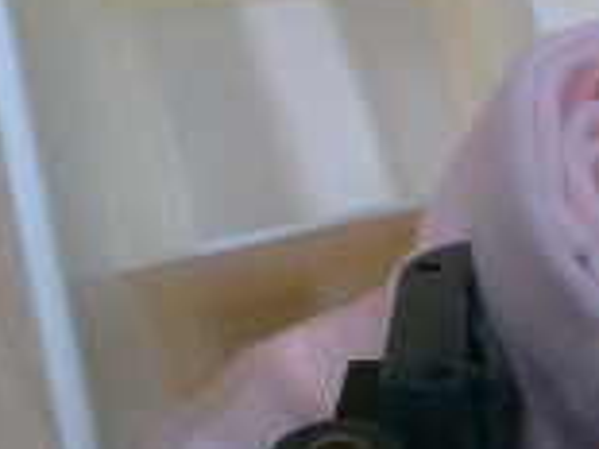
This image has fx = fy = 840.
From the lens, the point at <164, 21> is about 17.1cm away.
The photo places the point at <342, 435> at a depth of 6.9cm.
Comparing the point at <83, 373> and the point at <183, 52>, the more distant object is the point at <183, 52>.
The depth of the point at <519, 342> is 8.5cm.
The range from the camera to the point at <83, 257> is 9.7cm.
